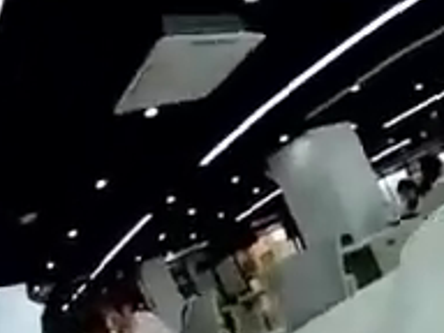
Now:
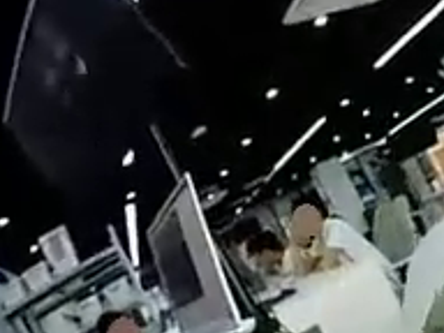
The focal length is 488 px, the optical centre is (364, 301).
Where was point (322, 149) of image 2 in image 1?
[147, 247]
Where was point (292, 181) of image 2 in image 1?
[118, 280]
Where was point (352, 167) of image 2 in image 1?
[176, 268]
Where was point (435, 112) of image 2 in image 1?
[260, 213]
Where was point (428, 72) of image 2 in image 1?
[255, 172]
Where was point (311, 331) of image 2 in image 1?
out of view
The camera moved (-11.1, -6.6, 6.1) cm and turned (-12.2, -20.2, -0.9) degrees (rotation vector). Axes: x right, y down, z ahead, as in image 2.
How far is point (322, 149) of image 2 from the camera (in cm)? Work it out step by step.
In image 1: (147, 247)
Lens distortion: too large to triangulate
Estimated depth ≈ 560.4 cm
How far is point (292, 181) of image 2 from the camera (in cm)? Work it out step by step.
In image 1: (118, 280)
Lens distortion: too large to triangulate
Estimated depth ≈ 556.7 cm
